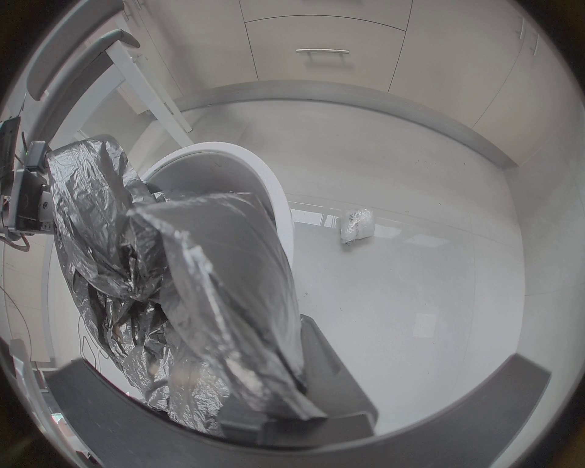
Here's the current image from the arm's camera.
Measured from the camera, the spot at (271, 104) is 52.5 centimeters away.
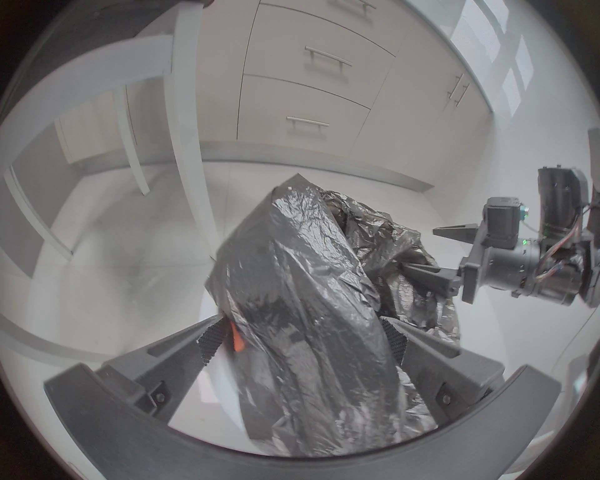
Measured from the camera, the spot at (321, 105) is 44.0 centimeters away.
